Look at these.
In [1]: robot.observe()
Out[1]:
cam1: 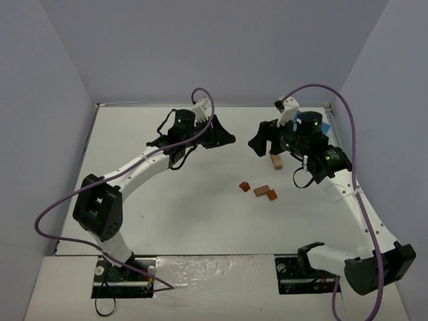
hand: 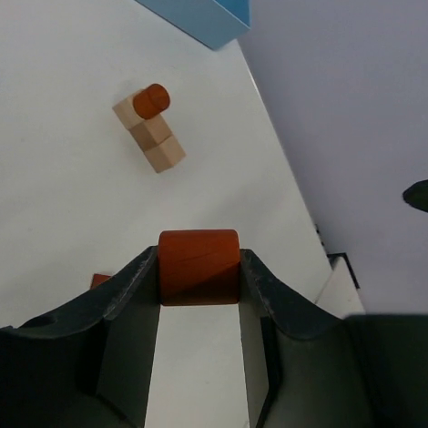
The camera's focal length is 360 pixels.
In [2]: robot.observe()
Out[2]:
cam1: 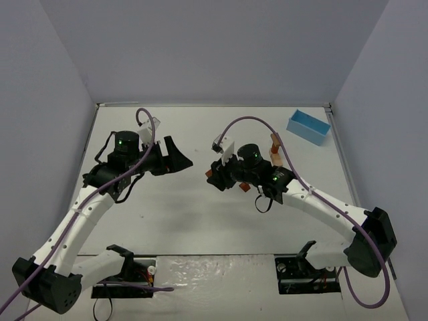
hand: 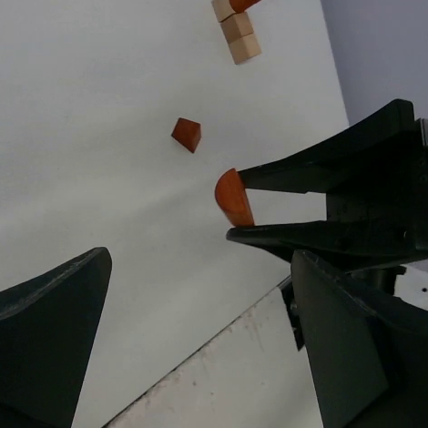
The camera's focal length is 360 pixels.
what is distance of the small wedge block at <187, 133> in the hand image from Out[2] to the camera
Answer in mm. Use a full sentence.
The small wedge block at <187, 133> in the hand image from Out[2] appears at a camera distance of 443 mm.

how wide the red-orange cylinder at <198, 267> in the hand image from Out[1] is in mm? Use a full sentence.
In reality, the red-orange cylinder at <198, 267> in the hand image from Out[1] is 28 mm wide.

